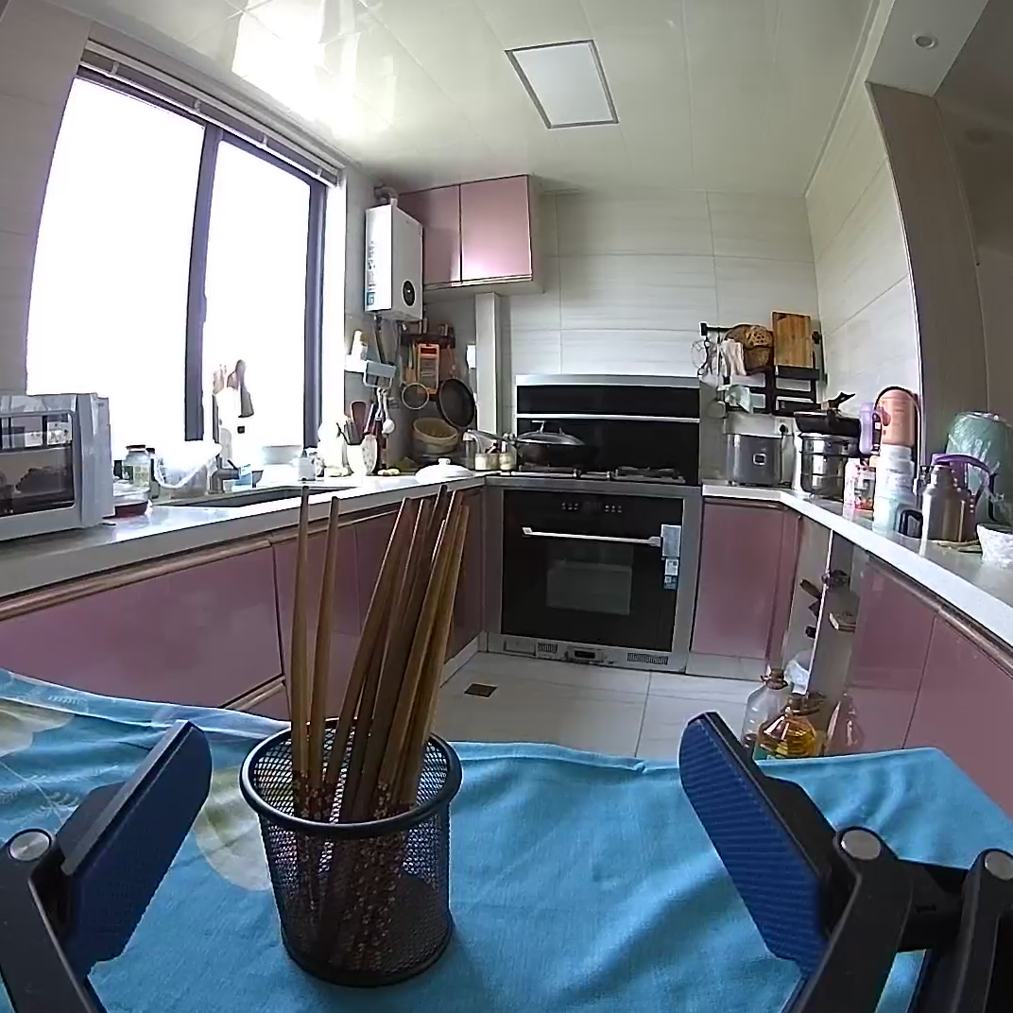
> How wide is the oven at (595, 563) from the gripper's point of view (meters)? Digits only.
0.800
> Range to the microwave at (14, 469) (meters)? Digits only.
0.771
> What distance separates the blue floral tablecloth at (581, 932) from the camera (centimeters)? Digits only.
23.1
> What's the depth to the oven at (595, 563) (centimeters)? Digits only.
230.5
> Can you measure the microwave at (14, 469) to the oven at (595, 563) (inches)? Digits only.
80.4
